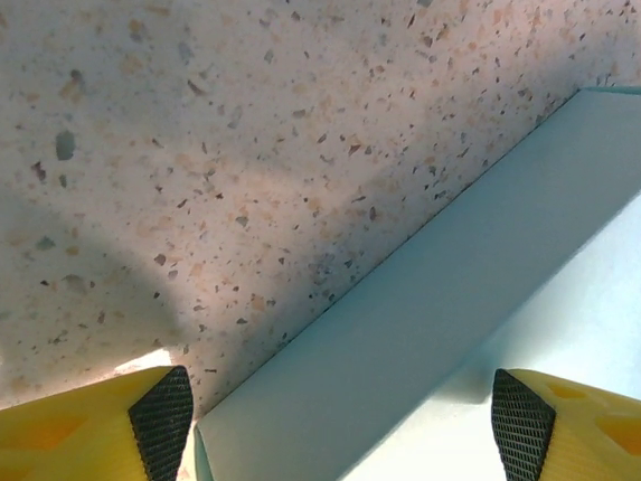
The depth at the spot at (257, 424) is 4 inches.
The range from the camera to the spot at (54, 404) is 3 inches.
A straight line from the spot at (54, 404) to the spot at (49, 120) would be 2 inches long.
The depth of the spot at (582, 34) is 5 inches.
Seen from the camera, the spot at (86, 8) lies at a depth of 3 inches.
The distance from the camera to the spot at (49, 120) comes out to 3 inches.
In this image, the depth of the spot at (3, 208) is roughly 3 inches.
